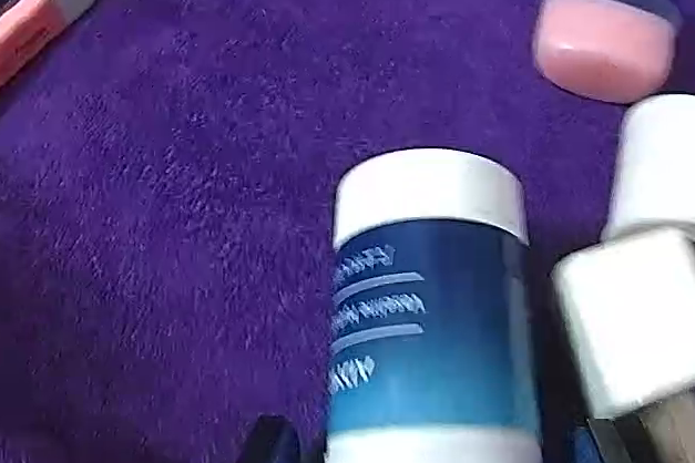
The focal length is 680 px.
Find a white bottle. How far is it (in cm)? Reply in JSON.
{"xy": [435, 460], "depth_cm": 9.6}
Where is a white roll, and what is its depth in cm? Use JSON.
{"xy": [682, 145], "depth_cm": 12.8}
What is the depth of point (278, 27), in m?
0.17
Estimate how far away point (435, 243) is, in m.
0.11
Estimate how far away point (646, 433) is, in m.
0.10
